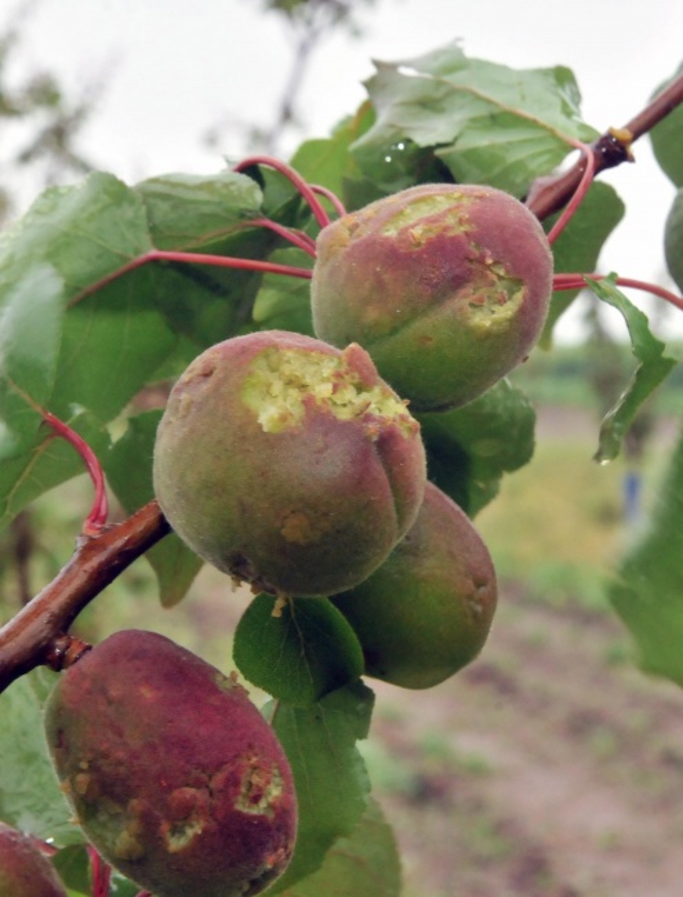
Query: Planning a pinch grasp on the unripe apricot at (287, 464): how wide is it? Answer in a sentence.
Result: Side to side, the width of the unripe apricot at (287, 464) is about 3.7 centimeters.
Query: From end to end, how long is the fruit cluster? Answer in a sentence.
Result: Measured end to end, the fruit cluster is approximately 10.9 centimeters.
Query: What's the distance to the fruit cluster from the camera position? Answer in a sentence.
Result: Relative to the camera, the fruit cluster sits at a depth of 22.8 centimeters.
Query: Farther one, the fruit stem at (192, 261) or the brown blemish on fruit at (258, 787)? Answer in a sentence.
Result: Measured from the camera, the farther of the fruit stem at (192, 261) and the brown blemish on fruit at (258, 787) is the fruit stem.
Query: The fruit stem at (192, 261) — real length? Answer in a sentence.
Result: Physically, the fruit stem at (192, 261) is about 4.2 centimeters in length.
